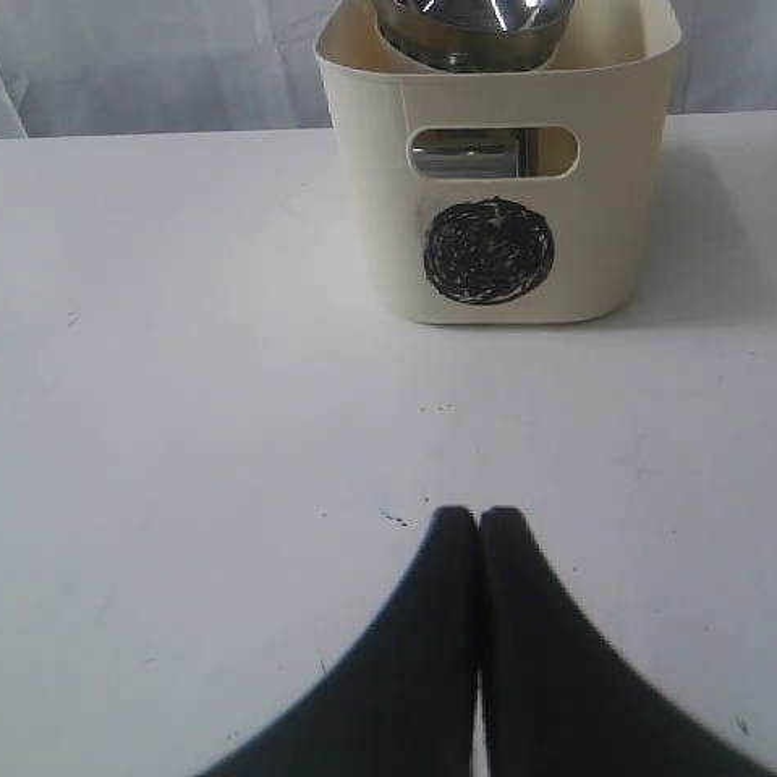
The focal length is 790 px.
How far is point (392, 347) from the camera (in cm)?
43.2
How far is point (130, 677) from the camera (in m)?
0.274
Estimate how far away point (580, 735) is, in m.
0.064
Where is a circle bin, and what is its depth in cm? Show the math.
Pixel: (543, 246)
Edges: (342, 161), (658, 161)
Apparent size = 658 - 342 = 316 px
True size ≈ 15.7 cm
Distance from the camera = focal length × true size / apparent size = 790 × 15.7 / 316 = 39.2 cm
